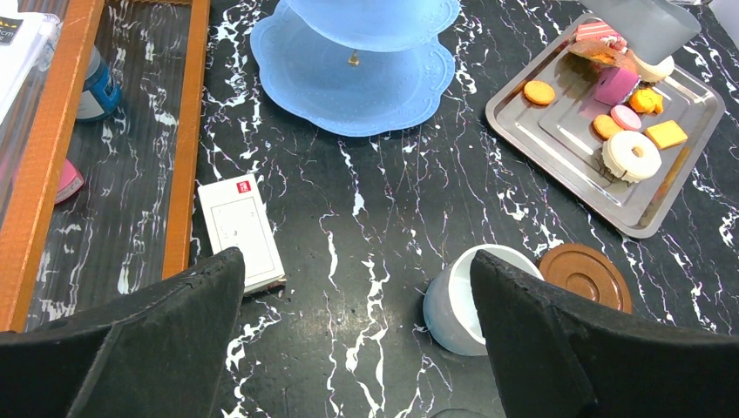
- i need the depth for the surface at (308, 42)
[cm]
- 49.5 centimeters.
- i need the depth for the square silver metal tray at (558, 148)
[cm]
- 49.6 centimeters.
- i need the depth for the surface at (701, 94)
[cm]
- 57.9 centimeters.
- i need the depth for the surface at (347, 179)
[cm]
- 43.1 centimeters.
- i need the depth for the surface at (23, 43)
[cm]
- 25.8 centimeters.
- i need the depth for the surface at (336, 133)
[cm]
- 45.4 centimeters.
